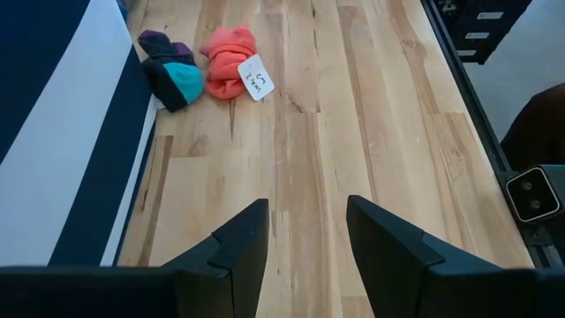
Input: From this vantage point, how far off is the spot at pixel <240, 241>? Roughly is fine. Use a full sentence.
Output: The distance from the camera to the spot at pixel <240, 241> is 3 inches.
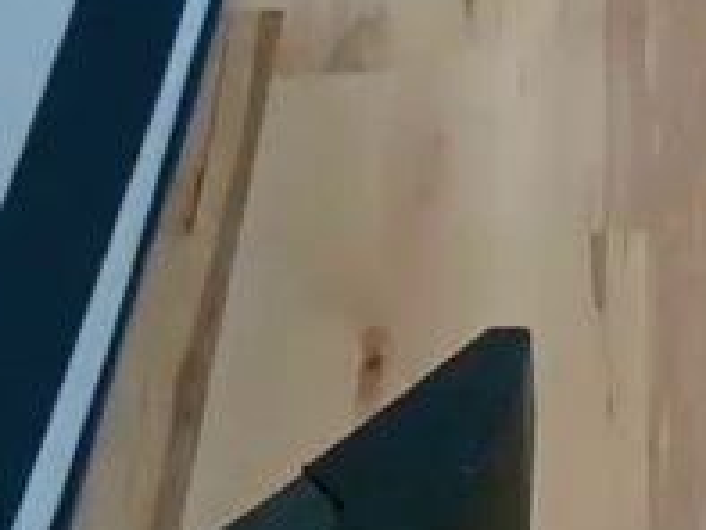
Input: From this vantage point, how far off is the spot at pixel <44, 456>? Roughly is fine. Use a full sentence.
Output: The distance from the camera to the spot at pixel <44, 456> is 14 inches.
